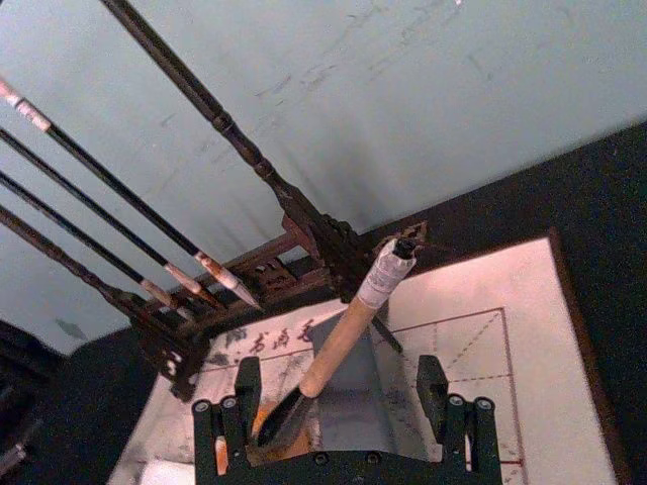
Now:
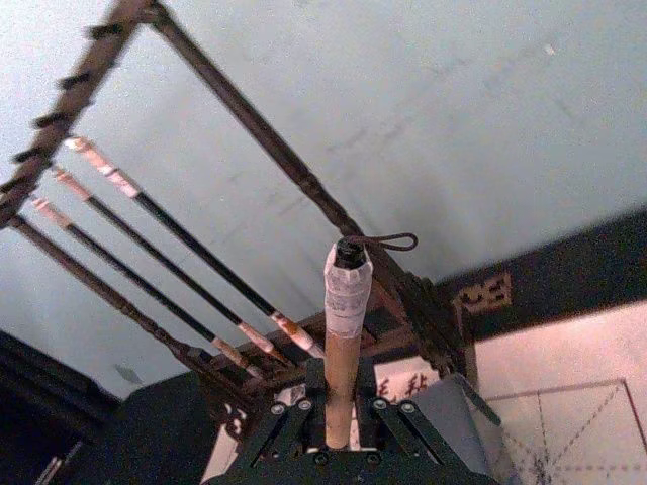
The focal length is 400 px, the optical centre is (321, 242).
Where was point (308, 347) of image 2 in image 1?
[233, 286]
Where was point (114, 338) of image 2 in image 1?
[53, 291]
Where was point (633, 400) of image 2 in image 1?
[506, 323]
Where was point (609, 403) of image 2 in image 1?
[488, 327]
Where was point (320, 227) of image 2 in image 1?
[253, 175]
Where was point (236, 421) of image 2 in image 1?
[170, 363]
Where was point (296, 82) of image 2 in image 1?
[220, 22]
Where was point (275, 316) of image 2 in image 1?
[199, 256]
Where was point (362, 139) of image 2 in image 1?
[288, 85]
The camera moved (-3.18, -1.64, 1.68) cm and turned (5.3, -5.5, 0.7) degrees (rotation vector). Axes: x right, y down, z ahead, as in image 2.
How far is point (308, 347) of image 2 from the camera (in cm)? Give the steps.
In image 1: (233, 286)
Lens distortion: small
Corrected for the turn = (233, 286) rotated by (-5.3, 5.5, -0.7) degrees = (272, 324)
Disparity in x = 272 - 308 = -36 px
Pixels from centre = 272 - 321 = -49 px
Depth = (focal length × move right - pixels from centre × move ahead) / disparity = (400 × (-3.18) - (-49) × 1.68) / (-36) = (-1272 - (-82.32)) / (-36) = -1189.68 / (-36) = 33.0 cm
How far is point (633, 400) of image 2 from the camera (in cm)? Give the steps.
In image 1: (506, 323)
Lens distortion: small
Corrected for the turn = (506, 323) rotated by (-5.3, 5.5, -0.7) degrees = (562, 365)
Disparity in x = 562 - 633 = -71 px
Pixels from centre = 562 - 321 = 241 px
Depth = (focal length × move right - pixels from centre × move ahead) / disparity = (400 × (-3.18) - 241 × 1.68) / (-71) = (-1272 - 404.88) / (-71) = -1676.88 / (-71) = 23.6 cm
